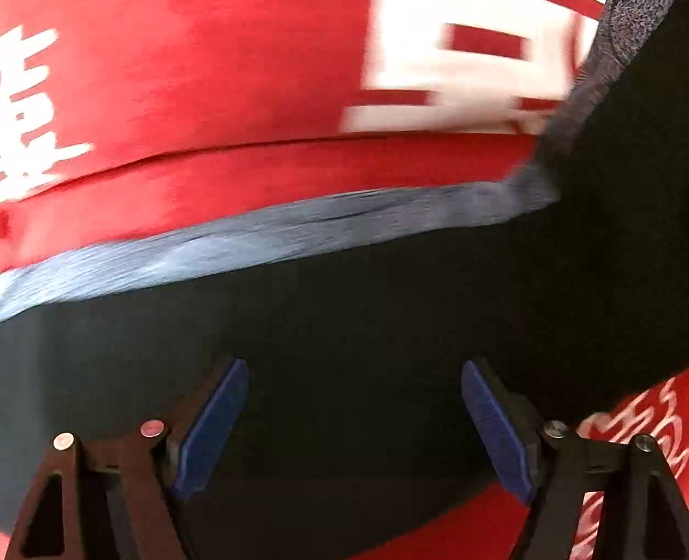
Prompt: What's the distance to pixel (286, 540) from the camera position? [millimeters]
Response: 120

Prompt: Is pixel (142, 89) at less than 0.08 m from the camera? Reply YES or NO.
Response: NO

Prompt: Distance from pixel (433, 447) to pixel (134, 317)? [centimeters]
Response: 16.3

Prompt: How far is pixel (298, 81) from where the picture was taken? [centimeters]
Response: 15.7

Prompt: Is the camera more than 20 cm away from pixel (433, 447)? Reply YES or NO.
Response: NO

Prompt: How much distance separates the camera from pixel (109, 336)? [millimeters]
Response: 152

